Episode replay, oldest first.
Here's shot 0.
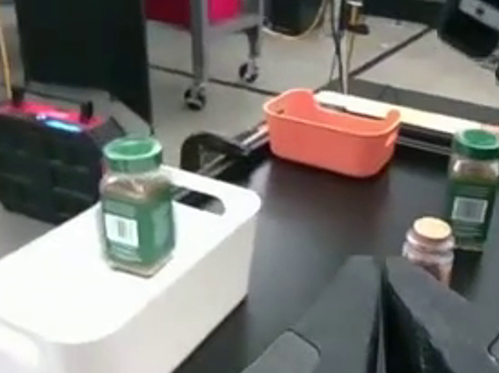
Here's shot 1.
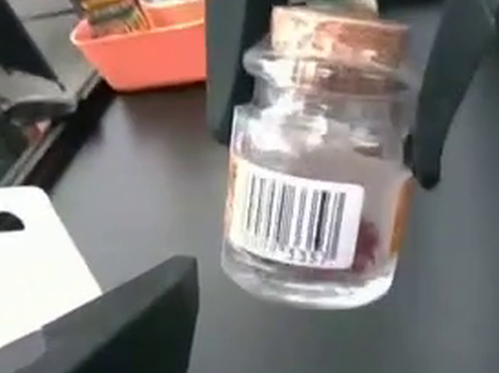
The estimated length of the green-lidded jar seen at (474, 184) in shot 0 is 11 cm.
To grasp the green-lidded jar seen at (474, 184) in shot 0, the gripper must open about 4 cm.
